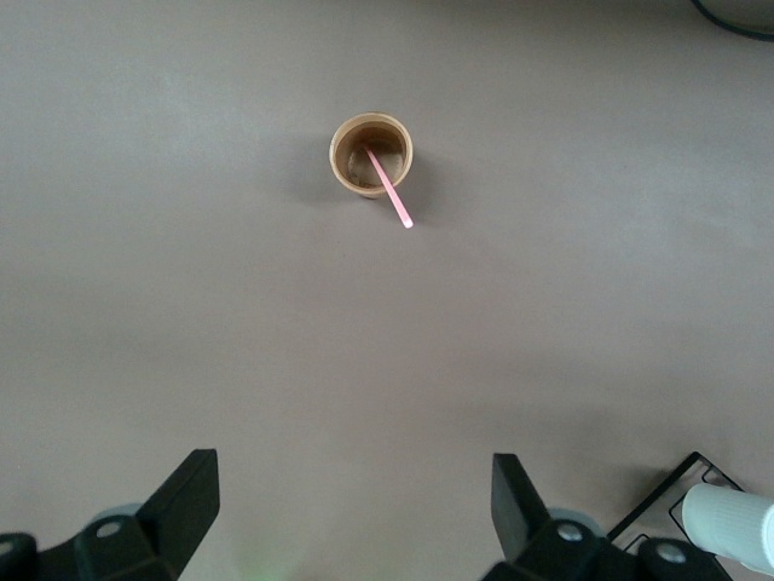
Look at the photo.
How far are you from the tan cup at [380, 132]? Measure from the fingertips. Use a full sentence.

The separation between the fingertips and the tan cup at [380, 132] measures 43.1 cm.

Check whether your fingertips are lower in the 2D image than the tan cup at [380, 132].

Yes.

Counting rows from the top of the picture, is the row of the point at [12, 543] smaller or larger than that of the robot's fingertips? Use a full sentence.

The row number is larger for the point at [12, 543].

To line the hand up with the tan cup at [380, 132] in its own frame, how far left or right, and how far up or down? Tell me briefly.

You'd move 0.4 cm right and 19.5 cm up.

